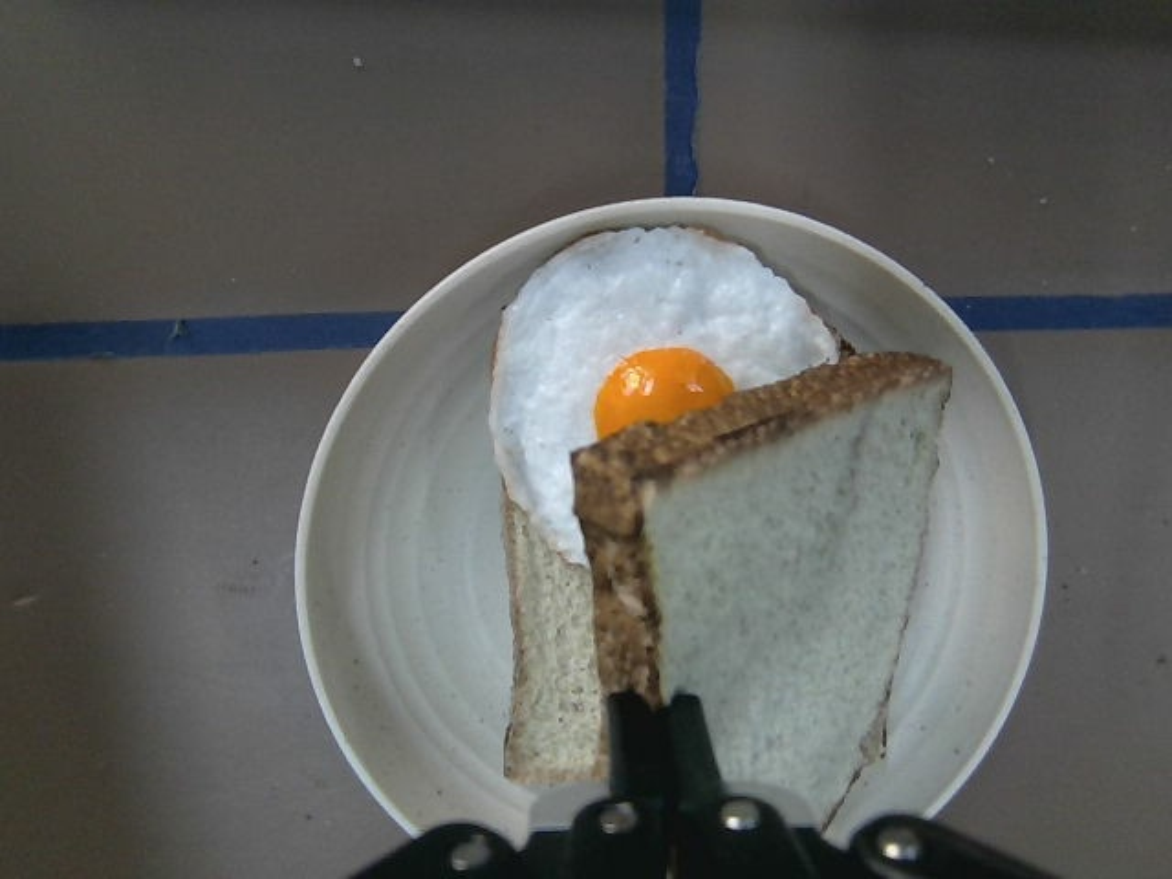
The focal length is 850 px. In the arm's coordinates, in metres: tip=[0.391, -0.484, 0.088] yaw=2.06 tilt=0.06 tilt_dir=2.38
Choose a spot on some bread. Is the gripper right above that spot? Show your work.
Bread: at (790, 550)
Spot straight below the gripper: (614, 606)
Gap right in the picture ≈ 0.025 m
Gap up in the picture ≈ 0.038 m
Picture right, in the arm's axes = (cos(yaw), sin(yaw)) = (cos(2.06), sin(2.06)) = (-0.470, 0.883)
Picture up, in the arm's axes = (-sin(yaw), cos(yaw)) = (-0.883, -0.470)
Move = gap right * picture right + gap up * picture up = 0.025 * (-0.470, 0.883) + 0.038 * (-0.883, -0.470) = (-0.045, 0.004) m
Target = tip + move = (0.391, -0.484) + (-0.045, 0.004) = (0.346, -0.480) m
Length of the move = sqrt((-0.045)^2 + 0.004^2) = 0.045 m
Lined up (within 0.02 m)? 0.045 >= 0.02, so no
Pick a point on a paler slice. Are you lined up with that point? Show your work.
Paler slice: at (550, 698)
Spot straight below the gripper: (614, 606)
Gap right in the picture ≈ -0.020 m
Gap up in the picture ≈ -0.020 m
Picture right, in the arm's axes = (cos(yaw), sin(yaw)) = (cos(2.06), sin(2.06)) = (-0.470, 0.883)
Picture up, in the arm's axes = (-sin(yaw), cos(yaw)) = (-0.883, -0.470)
Move = gap right * picture right + gap up * picture up = -0.020 * (-0.470, 0.883) + (-0.020) * (-0.883, -0.470) = (0.027, -0.008) m
Target = tip + move = (0.391, -0.484) + (0.027, -0.008) = (0.418, -0.492) m
Length of the move = sqrt(0.027^2 + (-0.008)^2) = 0.028 m
Lined up (within 0.02 m)? 0.028 >= 0.02, so no
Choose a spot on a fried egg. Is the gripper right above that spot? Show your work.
Fried egg: at (641, 359)
Spot straight below the gripper: (614, 606)
Gap right in the picture ≈ 0.005 m
Gap up in the picture ≈ 0.072 m
Picture right, in the arm's axes = (cos(yaw), sin(yaw)) = (cos(2.06), sin(2.06)) = (-0.470, 0.883)
Picture up, in the arm's axes = (-sin(yaw), cos(yaw)) = (-0.883, -0.470)
Move = gap right * picture right + gap up * picture up = 0.005 * (-0.470, 0.883) + 0.072 * (-0.883, -0.470) = (-0.066, -0.029) m
Target = tip + move = (0.391, -0.484) + (-0.066, -0.029) = (0.325, -0.513) m
Length of the move = sqrt((-0.066)^2 + (-0.029)^2) = 0.072 m
Lined up (within 0.02 m)? 0.072 >= 0.02, so no
